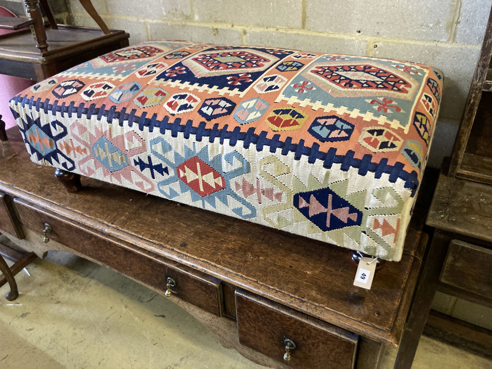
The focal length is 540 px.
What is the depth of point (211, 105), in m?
1.280
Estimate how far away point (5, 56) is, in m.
1.759
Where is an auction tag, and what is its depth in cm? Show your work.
Position in the image: (365, 272)
Edges: (361, 286), (370, 257)
Size in the image = √((370 − 361)² + (286 − 257)²) = 30 px
Actual size ≈ 7.1 cm
Distance = focal length × actual size ÷ size in the image = 540 × 7.1 ÷ 30 = 127.8 cm
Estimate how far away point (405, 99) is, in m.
1.213
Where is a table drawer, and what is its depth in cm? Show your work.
Position in the image: (128, 259)
Edges: (17, 209), (222, 303)
Size in the image = √((222 − 17)² + (303 − 209)²) = 226 px
Actual size ≈ 63.0 cm
Distance = focal length × actual size ÷ size in the image = 540 × 63.0 ÷ 226 = 150.5 cm
